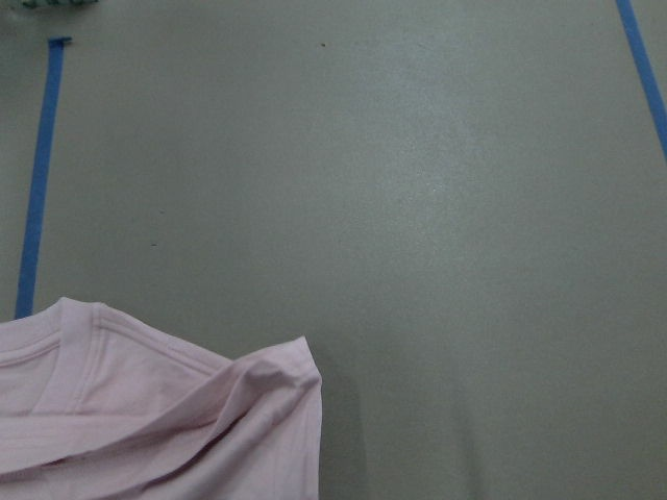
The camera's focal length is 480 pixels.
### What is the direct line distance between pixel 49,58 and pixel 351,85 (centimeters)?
Approximately 21.1 centimeters.

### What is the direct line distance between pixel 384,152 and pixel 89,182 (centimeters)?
Approximately 18.7 centimeters.

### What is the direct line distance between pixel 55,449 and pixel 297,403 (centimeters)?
Approximately 13.0 centimeters.

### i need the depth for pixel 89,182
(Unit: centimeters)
Close to 30.3 centimeters.

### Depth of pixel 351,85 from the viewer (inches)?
Maybe 12.8 inches.

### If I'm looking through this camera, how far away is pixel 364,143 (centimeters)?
About 31.0 centimeters.

